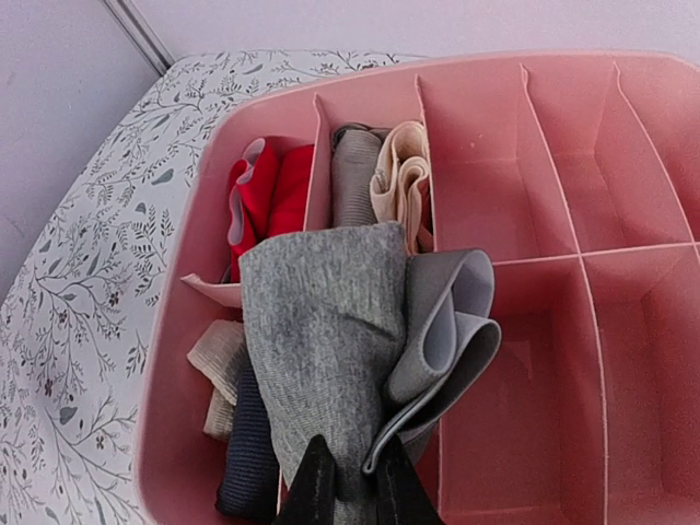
1. Please estimate how far pixel (265, 496) lies from pixel (26, 241). Measure in cm.
around 56.9 centimetres
2. Please estimate how far pixel (427, 185) lies from pixel (140, 165). Measure in cm.
around 35.0 centimetres
3. Please estimate how far pixel (206, 233) lies from pixel (30, 308). Measure in cm.
around 35.8 centimetres
4. Depth-wise, which is further back, pixel (265, 496) or pixel (30, 308)?
pixel (30, 308)
5. How far does the camera sit from pixel (26, 241)? Measure in cm.
around 42.5 centimetres
6. hey which is further back, pixel (140, 165) or pixel (206, 233)
pixel (140, 165)
